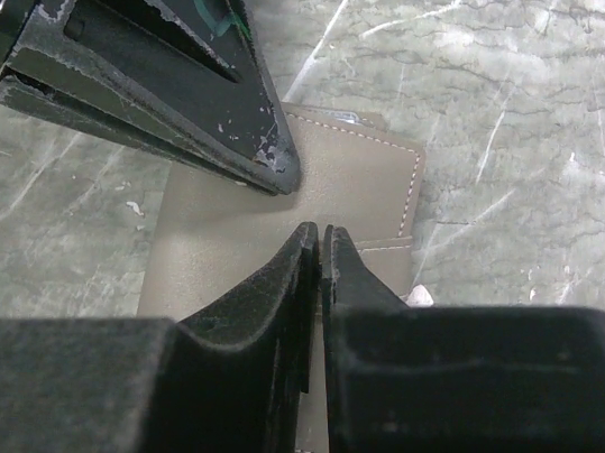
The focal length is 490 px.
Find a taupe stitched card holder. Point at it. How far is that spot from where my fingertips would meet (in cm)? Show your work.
Where the fingertips would meet: pixel (322, 242), depth ~ 14.9 cm
Taupe stitched card holder: pixel (225, 225), depth ~ 15.5 cm
Forward = object depth - fingertip depth = 15.5 - 14.9 = 0.6 cm
Right of the fingertips ~ -3.1 cm
Down from the fingertips ~ -0.5 cm
Total distance = sqrt(forward**2 + right**2 + down**2) = sqrt(0.6**2 + (-3.1)**2 + (-0.5)**2) = 3.2 cm
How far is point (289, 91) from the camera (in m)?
0.18
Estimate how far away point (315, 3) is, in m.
0.19
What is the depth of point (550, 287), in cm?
18.1
